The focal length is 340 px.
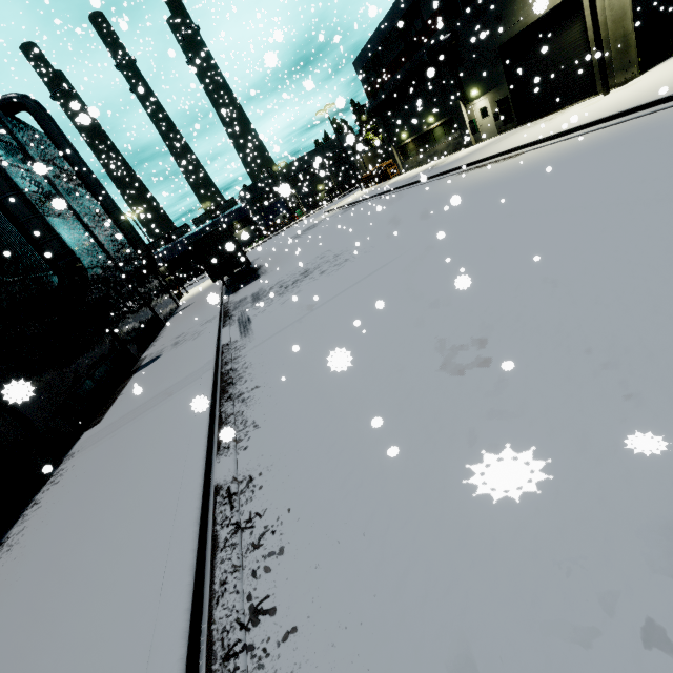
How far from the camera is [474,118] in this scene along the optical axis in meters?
24.0

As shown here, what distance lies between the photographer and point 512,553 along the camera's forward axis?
2441 mm

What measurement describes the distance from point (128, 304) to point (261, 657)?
2159cm

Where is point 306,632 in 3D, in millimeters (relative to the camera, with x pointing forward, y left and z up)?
(2668, 238, -2347)

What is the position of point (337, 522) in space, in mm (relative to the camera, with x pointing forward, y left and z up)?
(3385, -5, -1867)

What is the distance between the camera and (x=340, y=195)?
6431cm

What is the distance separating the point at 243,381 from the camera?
7.93 metres

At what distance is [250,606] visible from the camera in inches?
121

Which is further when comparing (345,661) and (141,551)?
(141,551)

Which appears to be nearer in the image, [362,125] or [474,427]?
[474,427]

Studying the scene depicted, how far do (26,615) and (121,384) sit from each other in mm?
10510

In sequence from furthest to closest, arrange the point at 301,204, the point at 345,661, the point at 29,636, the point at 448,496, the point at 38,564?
the point at 301,204 > the point at 38,564 > the point at 29,636 > the point at 448,496 > the point at 345,661

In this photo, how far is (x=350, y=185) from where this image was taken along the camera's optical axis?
212 ft

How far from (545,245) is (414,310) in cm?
266

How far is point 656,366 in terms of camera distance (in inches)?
123

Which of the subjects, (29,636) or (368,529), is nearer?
(368,529)

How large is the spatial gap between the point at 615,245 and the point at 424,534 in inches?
204

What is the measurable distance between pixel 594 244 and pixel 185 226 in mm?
82500

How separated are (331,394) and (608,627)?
398 centimetres

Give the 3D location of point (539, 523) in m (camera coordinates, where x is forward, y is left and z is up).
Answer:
(2.51, -1.52, -1.39)

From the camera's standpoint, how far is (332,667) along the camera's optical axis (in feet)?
7.86

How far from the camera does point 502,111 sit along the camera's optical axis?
21750 mm

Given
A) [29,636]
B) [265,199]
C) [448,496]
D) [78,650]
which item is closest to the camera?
[448,496]
